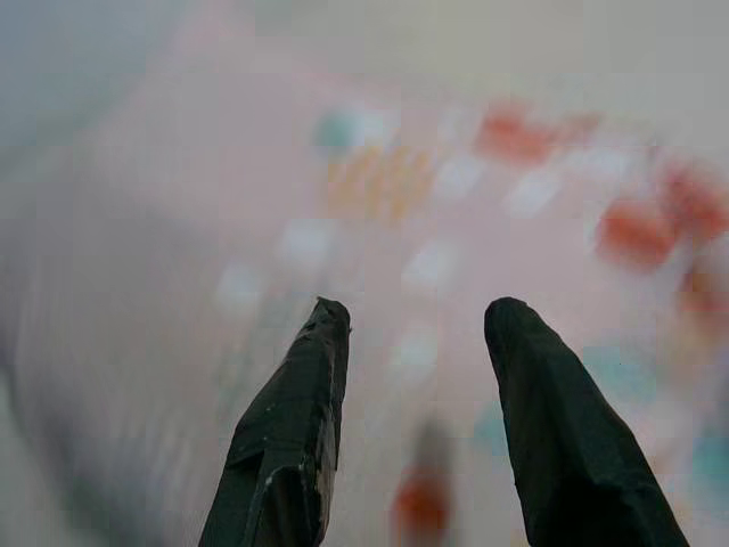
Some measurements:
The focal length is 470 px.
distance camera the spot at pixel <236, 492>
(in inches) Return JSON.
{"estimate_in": 2.4}
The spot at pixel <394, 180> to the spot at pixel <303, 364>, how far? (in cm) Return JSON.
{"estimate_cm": 16.1}
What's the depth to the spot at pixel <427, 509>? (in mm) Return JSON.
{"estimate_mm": 163}
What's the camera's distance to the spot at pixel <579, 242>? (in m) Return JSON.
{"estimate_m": 0.180}
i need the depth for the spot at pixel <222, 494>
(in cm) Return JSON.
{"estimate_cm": 6.0}
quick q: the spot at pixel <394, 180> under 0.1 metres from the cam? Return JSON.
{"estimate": false}
